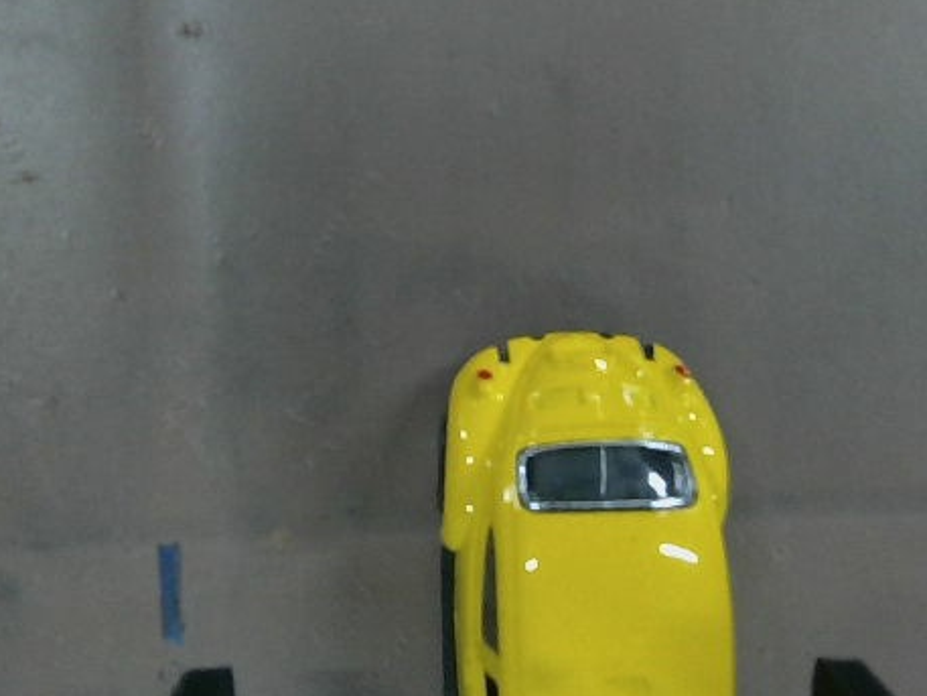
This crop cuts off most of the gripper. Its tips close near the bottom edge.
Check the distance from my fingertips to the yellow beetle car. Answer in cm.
Approximately 4.8 cm.
